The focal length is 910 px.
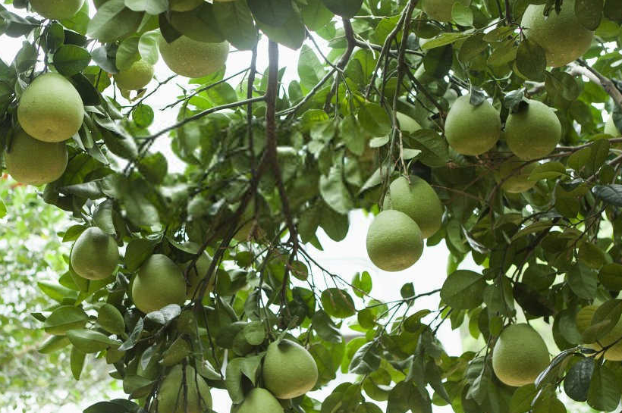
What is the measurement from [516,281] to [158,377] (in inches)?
25.8

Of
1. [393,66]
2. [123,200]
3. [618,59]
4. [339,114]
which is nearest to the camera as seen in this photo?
[123,200]

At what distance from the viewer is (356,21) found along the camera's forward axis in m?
1.69

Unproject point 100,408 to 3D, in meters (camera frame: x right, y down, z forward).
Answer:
(-0.30, 0.29, 1.31)

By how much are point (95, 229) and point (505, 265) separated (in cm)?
66

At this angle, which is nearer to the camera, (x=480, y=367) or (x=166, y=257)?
(x=166, y=257)

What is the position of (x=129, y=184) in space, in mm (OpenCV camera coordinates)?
(-195, -24, 966)

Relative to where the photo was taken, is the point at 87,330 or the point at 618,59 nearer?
the point at 87,330

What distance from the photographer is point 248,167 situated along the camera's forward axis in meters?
1.07

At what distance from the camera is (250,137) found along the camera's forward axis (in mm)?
977

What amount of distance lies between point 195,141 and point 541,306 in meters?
0.79

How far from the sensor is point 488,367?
5.29 feet

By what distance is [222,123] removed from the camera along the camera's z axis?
113cm

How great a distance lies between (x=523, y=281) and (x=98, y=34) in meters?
0.92

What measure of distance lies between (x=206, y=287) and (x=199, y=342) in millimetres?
96

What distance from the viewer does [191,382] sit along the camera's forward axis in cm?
135

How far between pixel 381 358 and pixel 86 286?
55cm

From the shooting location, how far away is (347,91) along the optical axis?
1197mm

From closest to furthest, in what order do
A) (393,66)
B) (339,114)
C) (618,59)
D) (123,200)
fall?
(123,200), (339,114), (393,66), (618,59)

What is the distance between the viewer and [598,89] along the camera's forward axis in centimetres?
201

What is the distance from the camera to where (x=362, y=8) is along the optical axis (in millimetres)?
1731

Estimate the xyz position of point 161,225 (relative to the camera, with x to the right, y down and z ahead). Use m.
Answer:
(-0.22, 0.03, 1.31)

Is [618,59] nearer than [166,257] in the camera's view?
No
